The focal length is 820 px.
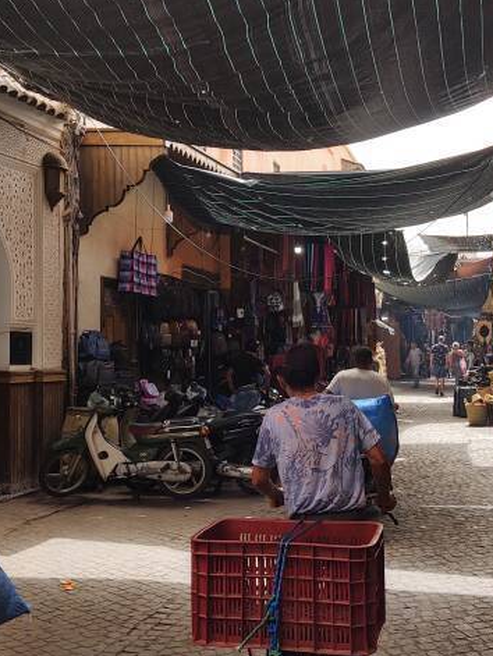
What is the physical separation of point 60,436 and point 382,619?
23.3 feet

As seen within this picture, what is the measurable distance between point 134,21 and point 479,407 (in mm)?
12710

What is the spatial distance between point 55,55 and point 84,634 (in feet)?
10.3

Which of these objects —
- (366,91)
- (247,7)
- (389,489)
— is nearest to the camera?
(389,489)

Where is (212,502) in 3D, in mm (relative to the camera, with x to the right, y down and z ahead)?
(-350, 1816, 8558)

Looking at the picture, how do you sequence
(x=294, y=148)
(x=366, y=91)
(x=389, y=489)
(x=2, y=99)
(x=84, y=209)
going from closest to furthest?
1. (x=389, y=489)
2. (x=366, y=91)
3. (x=294, y=148)
4. (x=2, y=99)
5. (x=84, y=209)

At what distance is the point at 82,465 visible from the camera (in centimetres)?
870

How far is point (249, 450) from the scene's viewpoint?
8947mm

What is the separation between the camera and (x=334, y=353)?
60.3ft

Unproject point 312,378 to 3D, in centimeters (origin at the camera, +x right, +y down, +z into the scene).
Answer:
(25, 19, 311)

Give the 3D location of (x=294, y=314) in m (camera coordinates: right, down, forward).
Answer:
(0.94, -0.27, 15.87)

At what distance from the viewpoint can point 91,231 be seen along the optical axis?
1007cm

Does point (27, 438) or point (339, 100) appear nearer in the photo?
point (339, 100)

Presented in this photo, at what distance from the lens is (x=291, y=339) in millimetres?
16194

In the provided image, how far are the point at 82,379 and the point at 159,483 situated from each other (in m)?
1.69

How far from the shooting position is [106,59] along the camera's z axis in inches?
179

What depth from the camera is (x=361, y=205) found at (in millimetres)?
9493

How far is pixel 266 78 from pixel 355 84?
0.54m

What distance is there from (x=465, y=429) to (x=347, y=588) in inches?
509

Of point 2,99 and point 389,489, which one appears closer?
point 389,489

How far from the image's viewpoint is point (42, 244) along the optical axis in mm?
8990

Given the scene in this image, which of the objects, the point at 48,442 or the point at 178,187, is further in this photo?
the point at 178,187

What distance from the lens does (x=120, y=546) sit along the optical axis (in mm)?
6474
